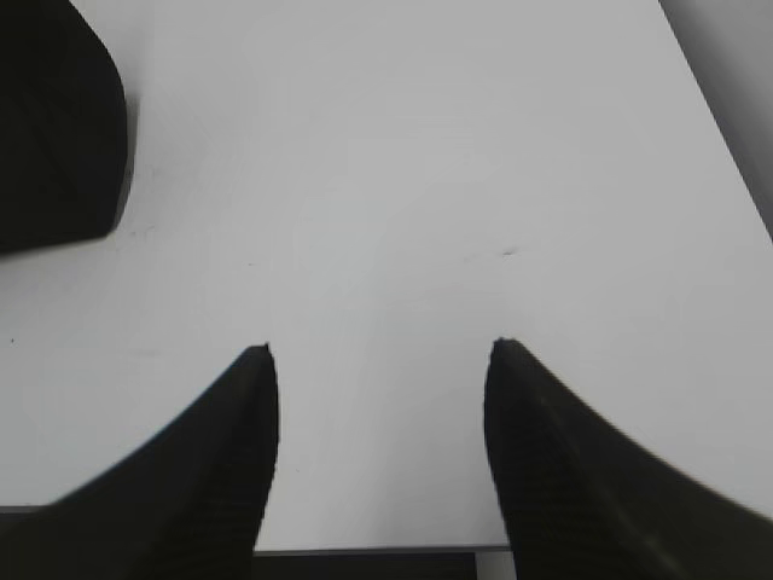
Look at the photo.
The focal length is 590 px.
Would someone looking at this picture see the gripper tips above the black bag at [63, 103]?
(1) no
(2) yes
1
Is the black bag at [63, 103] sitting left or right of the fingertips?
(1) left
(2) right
1
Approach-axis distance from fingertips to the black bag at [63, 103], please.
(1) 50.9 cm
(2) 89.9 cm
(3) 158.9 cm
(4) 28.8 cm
4
